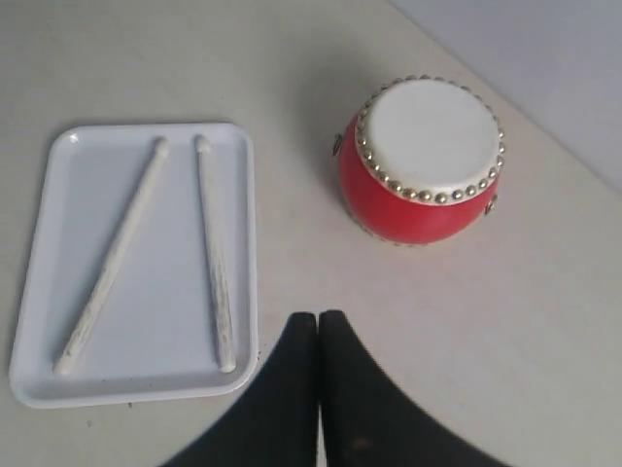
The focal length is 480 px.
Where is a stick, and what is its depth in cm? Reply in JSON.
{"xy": [79, 340], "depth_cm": 39.9}
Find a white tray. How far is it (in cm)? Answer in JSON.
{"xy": [150, 350], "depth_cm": 40.1}
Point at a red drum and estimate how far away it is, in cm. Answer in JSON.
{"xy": [420, 162], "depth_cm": 37.1}
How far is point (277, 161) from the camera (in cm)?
49.0
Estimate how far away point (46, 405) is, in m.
0.374
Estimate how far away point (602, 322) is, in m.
0.443
